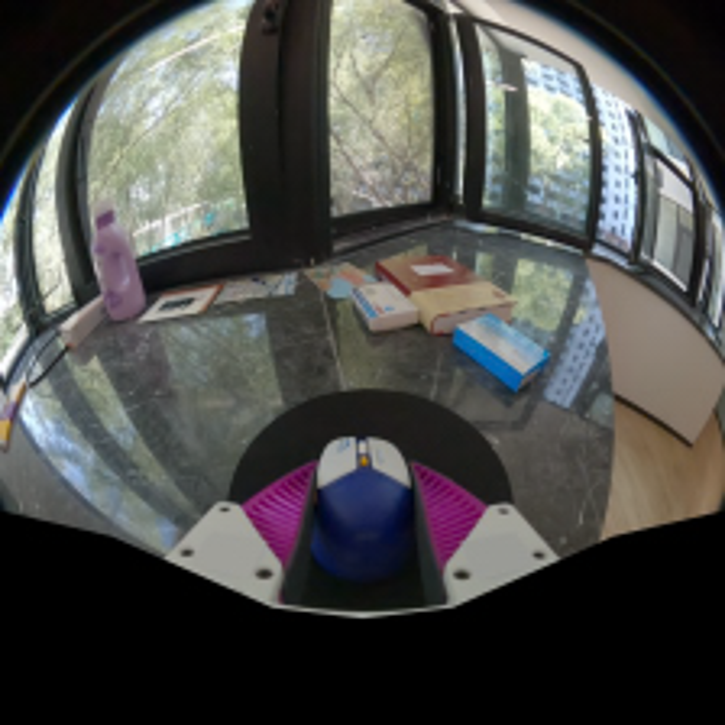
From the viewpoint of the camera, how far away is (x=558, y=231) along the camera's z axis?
867 mm

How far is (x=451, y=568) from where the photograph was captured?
6.7 centimetres

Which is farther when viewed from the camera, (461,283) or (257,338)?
(461,283)

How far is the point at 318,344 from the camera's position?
0.34 m

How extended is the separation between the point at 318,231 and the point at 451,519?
542mm

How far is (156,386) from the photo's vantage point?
27.9 centimetres

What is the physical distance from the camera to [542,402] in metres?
0.26

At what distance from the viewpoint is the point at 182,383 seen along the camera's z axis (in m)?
0.29

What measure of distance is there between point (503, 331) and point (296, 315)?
283 millimetres

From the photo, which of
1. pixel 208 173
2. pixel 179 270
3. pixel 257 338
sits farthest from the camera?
pixel 179 270

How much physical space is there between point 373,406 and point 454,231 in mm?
827

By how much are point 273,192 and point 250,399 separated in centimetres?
38.9

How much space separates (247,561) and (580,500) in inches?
9.94

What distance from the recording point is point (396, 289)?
415 millimetres

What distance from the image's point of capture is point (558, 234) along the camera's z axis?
874 mm

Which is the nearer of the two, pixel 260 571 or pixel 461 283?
pixel 260 571

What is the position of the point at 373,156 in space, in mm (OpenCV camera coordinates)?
(30, -555, 621)

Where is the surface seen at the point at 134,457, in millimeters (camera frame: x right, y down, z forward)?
(-230, 97, 198)

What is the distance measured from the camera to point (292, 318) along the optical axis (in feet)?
1.29

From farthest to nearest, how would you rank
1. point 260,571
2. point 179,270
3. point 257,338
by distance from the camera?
point 179,270
point 257,338
point 260,571

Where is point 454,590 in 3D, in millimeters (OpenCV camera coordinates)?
(26, 65, 56)

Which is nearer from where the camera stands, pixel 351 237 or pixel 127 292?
pixel 127 292

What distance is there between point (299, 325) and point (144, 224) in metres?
0.51
